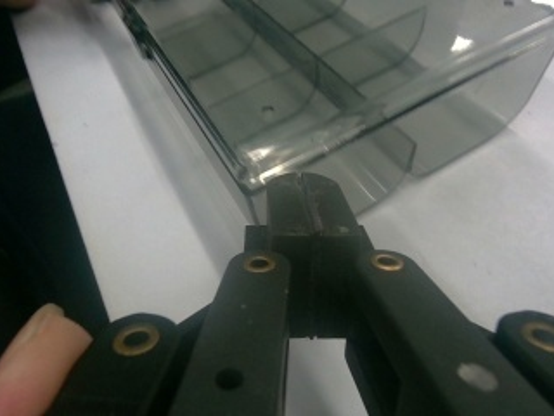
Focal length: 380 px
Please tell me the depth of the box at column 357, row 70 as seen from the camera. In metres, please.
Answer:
0.190
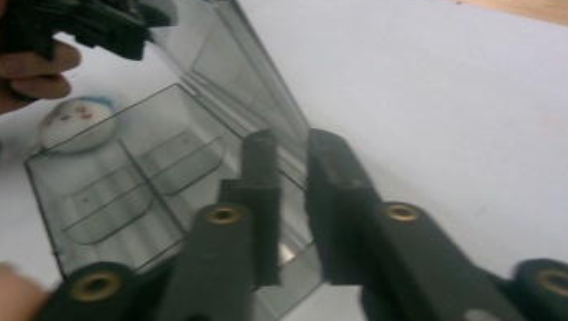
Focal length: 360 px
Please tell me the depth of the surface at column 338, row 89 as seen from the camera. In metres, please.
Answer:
0.319
